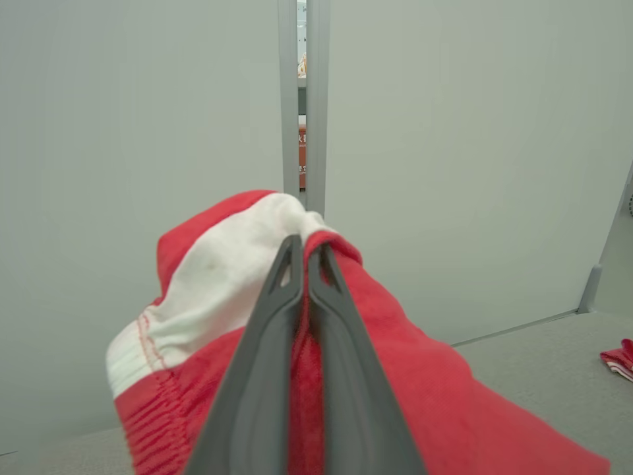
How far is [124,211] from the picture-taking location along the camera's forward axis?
0.522 meters

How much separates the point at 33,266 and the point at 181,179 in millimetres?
294

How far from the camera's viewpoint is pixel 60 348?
569 millimetres

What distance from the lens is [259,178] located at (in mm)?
585

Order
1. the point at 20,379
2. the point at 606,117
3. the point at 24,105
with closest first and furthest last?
the point at 24,105
the point at 20,379
the point at 606,117

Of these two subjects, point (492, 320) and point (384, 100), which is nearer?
point (384, 100)

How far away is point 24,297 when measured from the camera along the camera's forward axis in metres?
0.513

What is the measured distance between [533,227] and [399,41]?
0.622 m

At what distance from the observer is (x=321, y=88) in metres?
0.563

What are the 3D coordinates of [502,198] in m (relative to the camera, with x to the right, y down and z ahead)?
(0.453, -0.095, 0.810)

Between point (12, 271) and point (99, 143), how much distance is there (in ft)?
0.886

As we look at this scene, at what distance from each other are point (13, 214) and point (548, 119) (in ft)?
3.603

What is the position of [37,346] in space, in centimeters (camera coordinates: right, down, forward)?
(-52.2, 20.5, 55.1)

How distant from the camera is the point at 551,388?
0.440 metres

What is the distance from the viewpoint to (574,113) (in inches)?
31.15

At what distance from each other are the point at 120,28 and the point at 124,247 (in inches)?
13.71

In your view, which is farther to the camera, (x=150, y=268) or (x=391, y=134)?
(x=391, y=134)

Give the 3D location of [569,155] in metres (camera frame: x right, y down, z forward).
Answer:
(0.641, -0.209, 0.837)

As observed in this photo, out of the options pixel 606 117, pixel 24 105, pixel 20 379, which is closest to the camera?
pixel 24 105

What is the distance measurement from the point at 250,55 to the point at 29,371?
71.5cm

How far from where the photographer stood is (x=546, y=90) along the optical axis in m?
0.735

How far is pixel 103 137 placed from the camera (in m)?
0.470

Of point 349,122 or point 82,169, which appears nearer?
point 82,169
